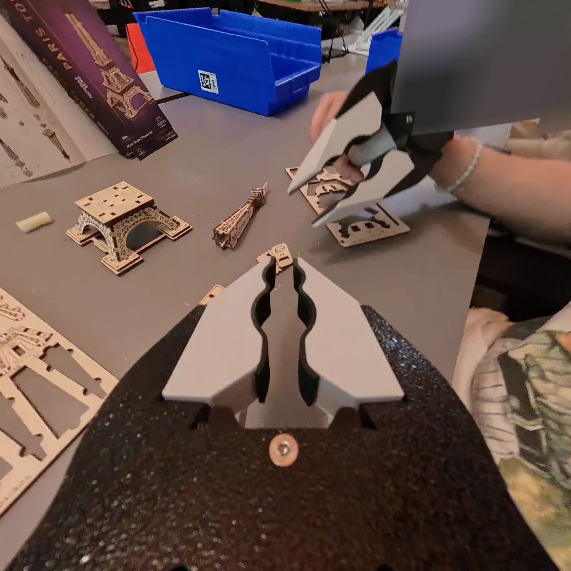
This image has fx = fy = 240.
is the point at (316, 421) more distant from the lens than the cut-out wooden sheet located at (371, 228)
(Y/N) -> N.
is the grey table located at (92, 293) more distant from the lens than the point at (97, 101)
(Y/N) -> N.
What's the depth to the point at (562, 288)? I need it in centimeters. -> Approximately 28.3 centimeters.
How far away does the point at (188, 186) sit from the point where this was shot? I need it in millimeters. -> Approximately 300 millimeters.
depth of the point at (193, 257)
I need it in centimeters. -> Approximately 23.2 centimeters.
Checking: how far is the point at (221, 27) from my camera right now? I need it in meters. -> Approximately 0.548 meters.
